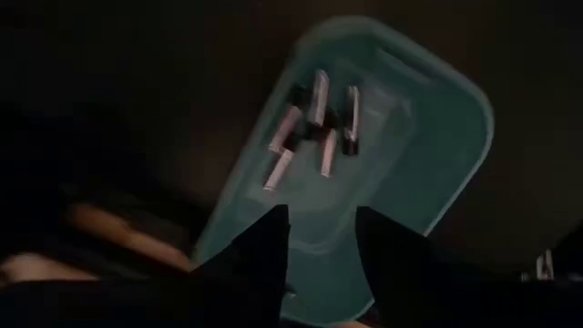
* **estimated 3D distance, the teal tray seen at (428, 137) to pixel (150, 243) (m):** 0.200
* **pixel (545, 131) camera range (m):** 0.216
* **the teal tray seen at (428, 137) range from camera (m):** 0.183
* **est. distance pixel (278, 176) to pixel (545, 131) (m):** 0.199
